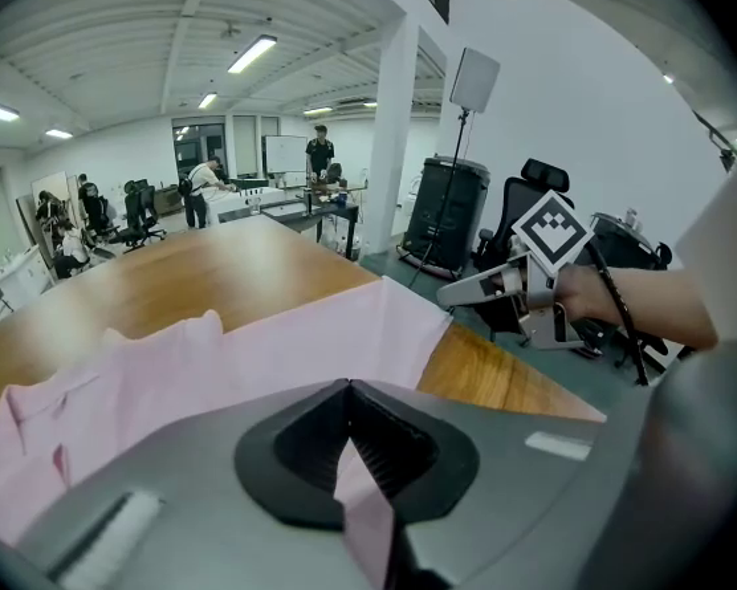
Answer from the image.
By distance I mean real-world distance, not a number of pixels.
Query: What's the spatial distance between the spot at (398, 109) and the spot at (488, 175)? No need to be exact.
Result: The estimated distance from the spot at (488, 175) to the spot at (398, 109) is 3ft.
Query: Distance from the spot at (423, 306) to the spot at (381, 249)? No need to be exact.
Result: Between the spot at (381, 249) and the spot at (423, 306), the distance is 6ft.
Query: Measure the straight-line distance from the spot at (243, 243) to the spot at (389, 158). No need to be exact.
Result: Taking depth into account, the spot at (243, 243) and the spot at (389, 158) are 6ft apart.
